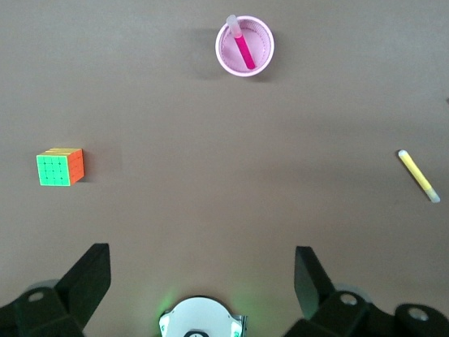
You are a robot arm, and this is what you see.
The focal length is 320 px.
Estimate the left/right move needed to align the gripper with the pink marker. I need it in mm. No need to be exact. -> Right by 29 mm
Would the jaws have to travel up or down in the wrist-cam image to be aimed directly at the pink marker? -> Up
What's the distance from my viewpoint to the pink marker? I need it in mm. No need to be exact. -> 473 mm
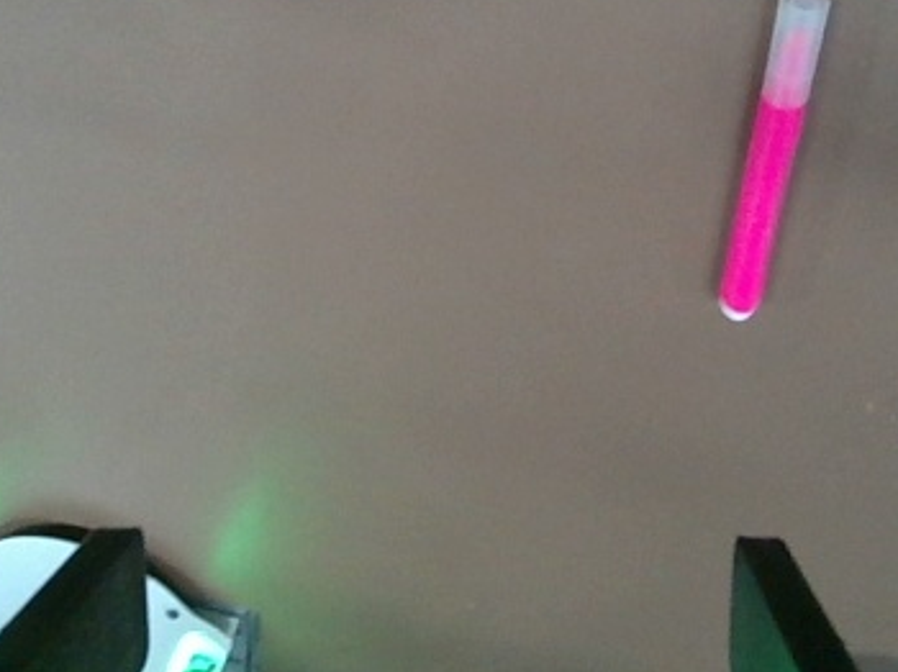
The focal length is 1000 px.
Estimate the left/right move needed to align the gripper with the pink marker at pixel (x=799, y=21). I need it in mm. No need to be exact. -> Right by 104 mm
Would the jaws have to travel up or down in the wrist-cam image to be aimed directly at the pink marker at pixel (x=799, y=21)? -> Up
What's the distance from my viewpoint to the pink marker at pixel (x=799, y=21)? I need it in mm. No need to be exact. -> 314 mm
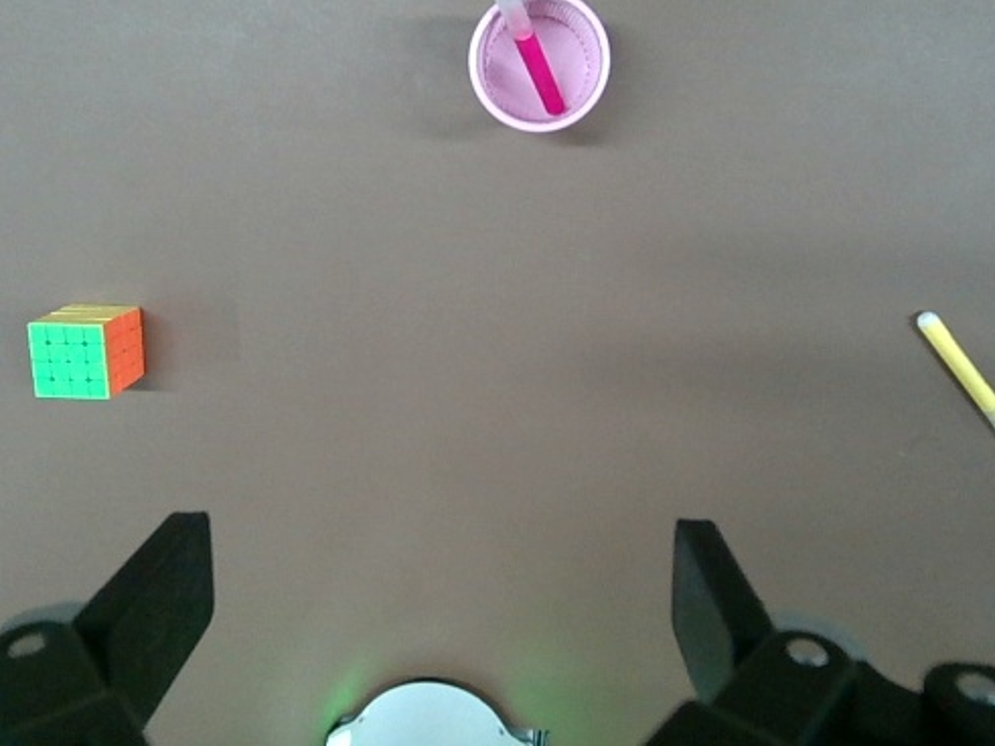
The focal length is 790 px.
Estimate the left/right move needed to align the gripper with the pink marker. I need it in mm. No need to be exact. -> Right by 22 mm
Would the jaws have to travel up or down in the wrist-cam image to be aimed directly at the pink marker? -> Up
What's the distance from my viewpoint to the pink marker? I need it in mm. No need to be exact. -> 484 mm
